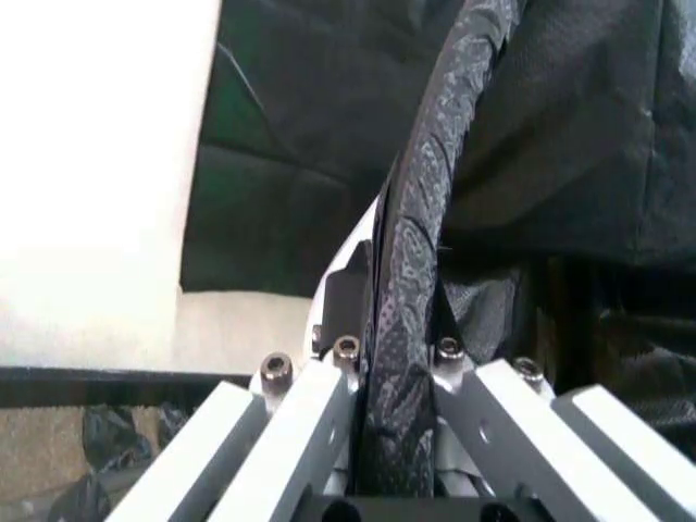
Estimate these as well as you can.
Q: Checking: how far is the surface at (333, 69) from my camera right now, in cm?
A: The surface at (333, 69) lies at roughly 29.6 cm from the camera.
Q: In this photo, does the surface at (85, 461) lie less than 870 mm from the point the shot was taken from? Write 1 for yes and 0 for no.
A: 1
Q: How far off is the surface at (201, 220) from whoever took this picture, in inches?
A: The distance from the camera to the surface at (201, 220) is 12.5 in.
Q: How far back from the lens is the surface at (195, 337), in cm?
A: In this image, the depth of the surface at (195, 337) is roughly 42.6 cm.
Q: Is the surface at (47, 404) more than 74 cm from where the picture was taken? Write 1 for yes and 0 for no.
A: 0
